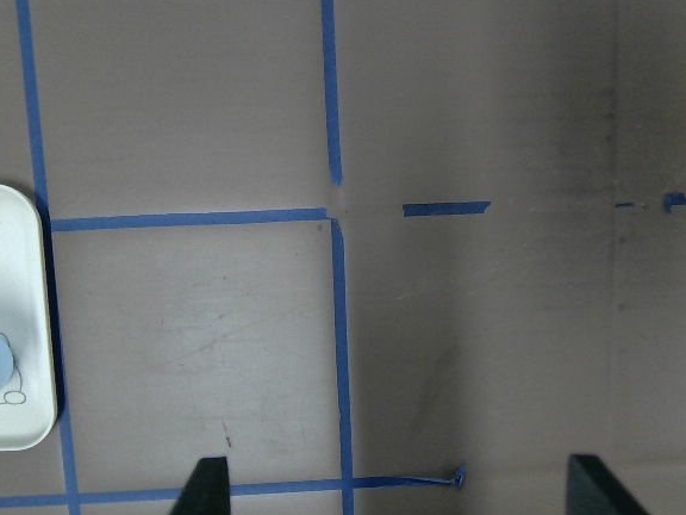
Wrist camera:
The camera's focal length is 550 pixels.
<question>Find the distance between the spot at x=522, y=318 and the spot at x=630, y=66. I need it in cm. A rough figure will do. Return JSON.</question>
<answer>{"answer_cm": 23}</answer>
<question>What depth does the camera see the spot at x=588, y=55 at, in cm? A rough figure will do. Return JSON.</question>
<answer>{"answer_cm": 45}</answer>
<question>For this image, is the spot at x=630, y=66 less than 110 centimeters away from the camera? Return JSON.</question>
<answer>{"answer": true}</answer>
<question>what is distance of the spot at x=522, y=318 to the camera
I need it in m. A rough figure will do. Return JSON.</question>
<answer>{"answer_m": 0.47}</answer>
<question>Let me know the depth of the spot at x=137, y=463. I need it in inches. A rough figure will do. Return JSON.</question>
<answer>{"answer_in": 19}</answer>
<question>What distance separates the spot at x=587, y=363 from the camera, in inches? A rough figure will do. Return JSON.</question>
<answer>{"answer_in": 19}</answer>
